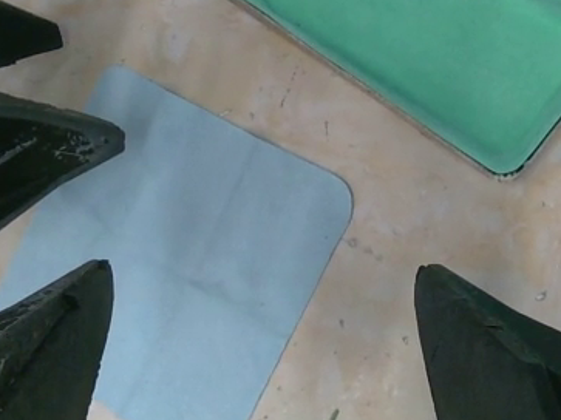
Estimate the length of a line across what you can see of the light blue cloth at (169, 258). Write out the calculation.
True size ~ 13.4 cm
Edge pixels: (99, 398), (236, 127)
Size in pixels = sqrt((236 - 99)**2 + (398 - 127)**2) = 304 px
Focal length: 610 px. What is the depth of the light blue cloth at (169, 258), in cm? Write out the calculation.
Distance from the camera = focal length * true size / size in pixels = 610 * 13.4 / 304 = 26.9 cm
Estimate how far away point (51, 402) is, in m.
0.108
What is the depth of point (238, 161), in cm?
25.3
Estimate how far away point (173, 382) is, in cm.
25.5
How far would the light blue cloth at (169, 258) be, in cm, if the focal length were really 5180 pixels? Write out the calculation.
Distance from the camera = focal length * true size / size in pixels = 5180 * 13.4 / 304 = 228.3 cm
